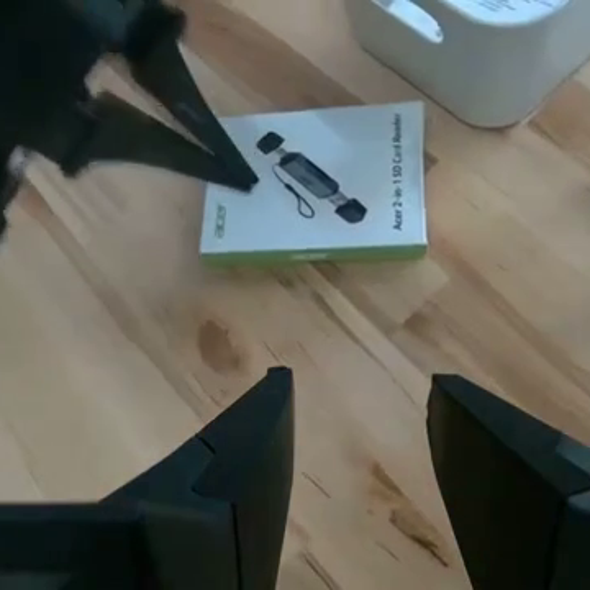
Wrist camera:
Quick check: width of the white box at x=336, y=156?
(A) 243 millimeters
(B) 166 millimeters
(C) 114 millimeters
C
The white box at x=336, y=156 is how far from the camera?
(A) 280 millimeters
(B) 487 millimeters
A
